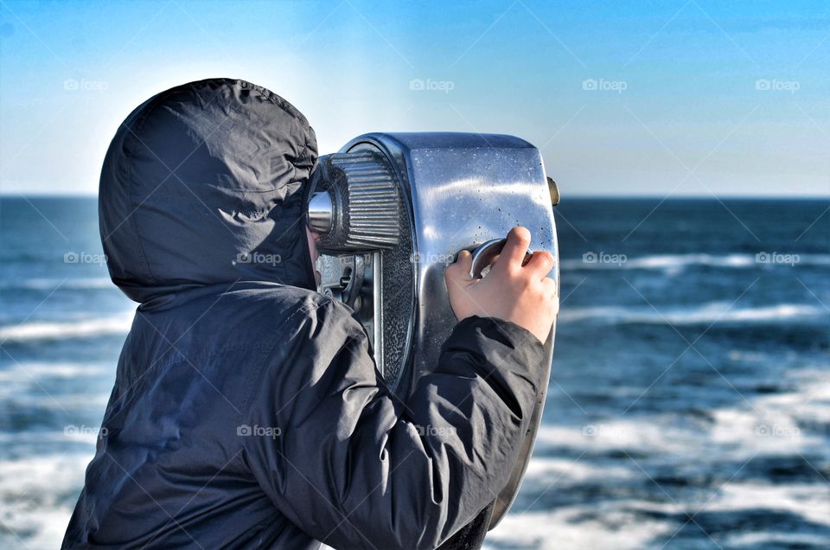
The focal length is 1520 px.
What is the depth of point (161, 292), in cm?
168.5
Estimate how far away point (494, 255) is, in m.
1.721
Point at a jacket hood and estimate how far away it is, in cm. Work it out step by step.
Location: (207, 191)
Edges: (109, 271), (301, 115)
Span in the image = sqrt((301 - 109)^2 + (271 - 115)^2) = 247 px
Physical span: about 27.0 cm
Depth = focal length * physical span / span in the image = 1520 * 27.0 / 247 = 166.2 cm
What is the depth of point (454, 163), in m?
1.759
